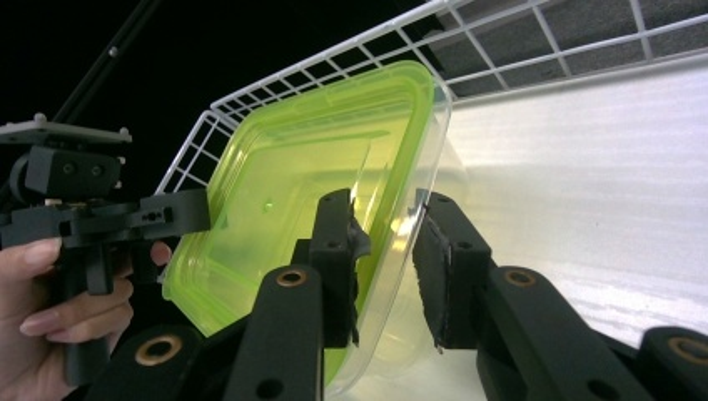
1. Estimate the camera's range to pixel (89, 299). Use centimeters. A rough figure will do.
Its depth is about 21 cm.
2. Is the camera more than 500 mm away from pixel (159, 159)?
yep
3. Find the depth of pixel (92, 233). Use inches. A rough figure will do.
That's 7 in.
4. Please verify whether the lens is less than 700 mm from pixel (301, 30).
nope
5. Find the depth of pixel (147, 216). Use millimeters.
Roughly 192 mm.
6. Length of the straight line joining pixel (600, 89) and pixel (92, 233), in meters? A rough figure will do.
Close to 0.24 m.
